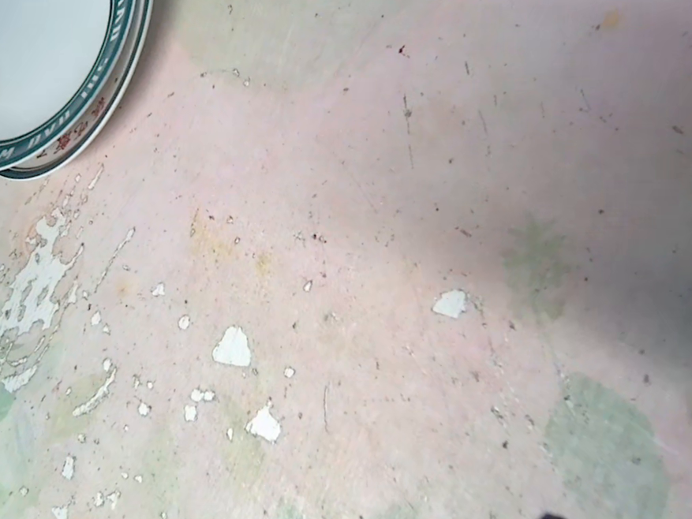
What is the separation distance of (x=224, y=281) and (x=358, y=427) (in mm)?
88

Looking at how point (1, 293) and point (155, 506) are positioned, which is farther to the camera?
point (1, 293)

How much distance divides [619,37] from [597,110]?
0.02 m

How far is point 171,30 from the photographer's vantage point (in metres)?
0.28

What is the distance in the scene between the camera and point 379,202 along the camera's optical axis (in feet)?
0.74

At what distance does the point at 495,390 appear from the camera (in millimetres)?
201

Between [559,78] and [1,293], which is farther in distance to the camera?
[1,293]

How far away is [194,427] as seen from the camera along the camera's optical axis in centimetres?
24.8

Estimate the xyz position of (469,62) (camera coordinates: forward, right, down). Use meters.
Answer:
(0.216, 0.046, -0.072)

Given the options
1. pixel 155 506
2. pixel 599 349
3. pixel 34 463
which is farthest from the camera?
pixel 34 463

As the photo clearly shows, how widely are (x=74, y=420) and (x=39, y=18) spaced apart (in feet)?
0.78

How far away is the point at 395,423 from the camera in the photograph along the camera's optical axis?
0.699 ft

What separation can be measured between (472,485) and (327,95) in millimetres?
157

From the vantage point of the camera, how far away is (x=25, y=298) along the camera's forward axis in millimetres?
307

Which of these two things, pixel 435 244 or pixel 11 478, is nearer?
pixel 435 244

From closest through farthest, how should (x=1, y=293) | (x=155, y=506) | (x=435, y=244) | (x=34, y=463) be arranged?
(x=435, y=244) → (x=155, y=506) → (x=34, y=463) → (x=1, y=293)

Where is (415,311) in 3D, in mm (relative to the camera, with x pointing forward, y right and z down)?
(214, 25, 19)

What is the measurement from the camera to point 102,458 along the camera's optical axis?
0.27 meters

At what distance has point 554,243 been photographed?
0.652 feet

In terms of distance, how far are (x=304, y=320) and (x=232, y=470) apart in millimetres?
73

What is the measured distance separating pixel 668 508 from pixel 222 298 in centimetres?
17.7

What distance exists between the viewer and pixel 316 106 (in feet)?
0.79

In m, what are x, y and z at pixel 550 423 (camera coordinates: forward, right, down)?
(0.193, 0.066, 0.051)
